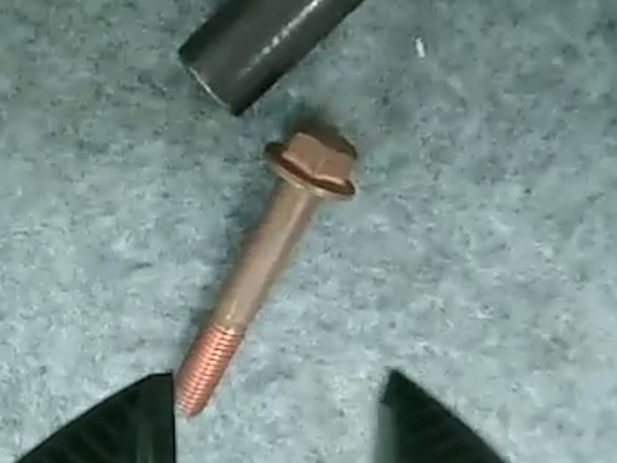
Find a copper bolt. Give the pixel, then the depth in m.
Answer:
(267, 273), 0.174 m

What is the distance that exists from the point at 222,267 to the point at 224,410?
0.038 m

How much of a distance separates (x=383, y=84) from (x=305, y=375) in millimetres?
71

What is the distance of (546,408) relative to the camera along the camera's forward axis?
0.196 meters

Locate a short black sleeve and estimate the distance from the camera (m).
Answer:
(274,14), 0.145 m

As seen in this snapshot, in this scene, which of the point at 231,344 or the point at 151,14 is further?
the point at 231,344

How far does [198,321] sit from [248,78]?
0.062 m

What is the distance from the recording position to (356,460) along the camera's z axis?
0.199 m

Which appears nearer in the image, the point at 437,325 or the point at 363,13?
the point at 363,13

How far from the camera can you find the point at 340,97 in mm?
167

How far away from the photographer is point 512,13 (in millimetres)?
164

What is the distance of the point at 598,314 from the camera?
0.619 feet

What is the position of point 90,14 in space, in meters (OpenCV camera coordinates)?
(-0.044, -0.044, 0.157)

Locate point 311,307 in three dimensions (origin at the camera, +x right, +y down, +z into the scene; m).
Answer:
(0.001, 0.018, 0.183)

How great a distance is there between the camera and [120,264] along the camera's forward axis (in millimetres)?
176

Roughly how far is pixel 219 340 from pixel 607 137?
0.310 ft

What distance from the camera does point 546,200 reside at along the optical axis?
17.8 cm

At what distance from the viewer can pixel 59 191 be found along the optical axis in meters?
0.169
